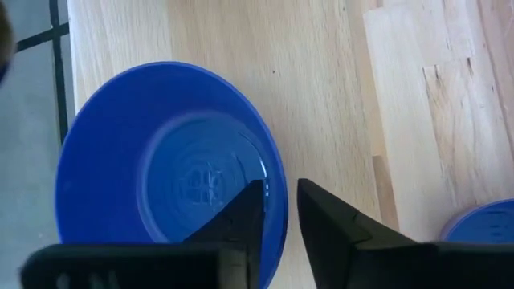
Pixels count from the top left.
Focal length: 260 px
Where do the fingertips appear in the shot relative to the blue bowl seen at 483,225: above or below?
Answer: above
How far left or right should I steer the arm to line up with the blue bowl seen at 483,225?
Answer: 18.6 cm to the right
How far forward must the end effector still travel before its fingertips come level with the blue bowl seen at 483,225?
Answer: 9.3 cm
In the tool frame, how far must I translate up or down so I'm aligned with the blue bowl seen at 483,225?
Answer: 8.6 cm down
